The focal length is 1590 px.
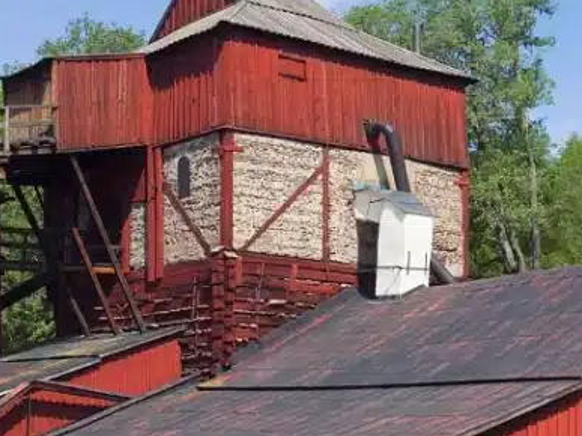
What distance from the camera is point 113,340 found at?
131 ft

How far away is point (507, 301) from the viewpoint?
110 feet

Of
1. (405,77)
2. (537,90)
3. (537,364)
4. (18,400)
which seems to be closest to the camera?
(537,364)

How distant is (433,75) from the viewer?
43513 millimetres

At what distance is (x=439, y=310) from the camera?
35.1 meters

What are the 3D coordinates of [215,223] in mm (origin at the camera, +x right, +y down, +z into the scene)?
(-1839, 128, 38933)

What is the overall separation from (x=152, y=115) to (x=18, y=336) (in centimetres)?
2916

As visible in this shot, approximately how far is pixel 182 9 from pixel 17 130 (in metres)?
5.77

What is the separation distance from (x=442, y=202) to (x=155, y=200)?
7.88 metres

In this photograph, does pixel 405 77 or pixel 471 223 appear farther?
pixel 471 223

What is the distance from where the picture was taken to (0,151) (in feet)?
130

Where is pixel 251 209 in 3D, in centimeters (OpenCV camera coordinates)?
(-96, -20, 3896)

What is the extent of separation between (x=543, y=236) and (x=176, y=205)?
32707mm

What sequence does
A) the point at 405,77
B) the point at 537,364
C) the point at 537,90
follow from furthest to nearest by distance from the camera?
1. the point at 537,90
2. the point at 405,77
3. the point at 537,364

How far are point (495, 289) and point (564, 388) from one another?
767 centimetres

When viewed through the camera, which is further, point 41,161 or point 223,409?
point 41,161

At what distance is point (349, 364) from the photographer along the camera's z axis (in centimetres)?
3363

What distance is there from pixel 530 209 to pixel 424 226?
1888 cm

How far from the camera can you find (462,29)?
194 feet

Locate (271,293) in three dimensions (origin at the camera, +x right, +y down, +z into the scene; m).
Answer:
(-0.48, 1.85, 38.89)

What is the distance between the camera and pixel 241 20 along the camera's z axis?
1564 inches

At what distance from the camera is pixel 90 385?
122ft

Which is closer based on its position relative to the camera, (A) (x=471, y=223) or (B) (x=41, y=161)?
(B) (x=41, y=161)
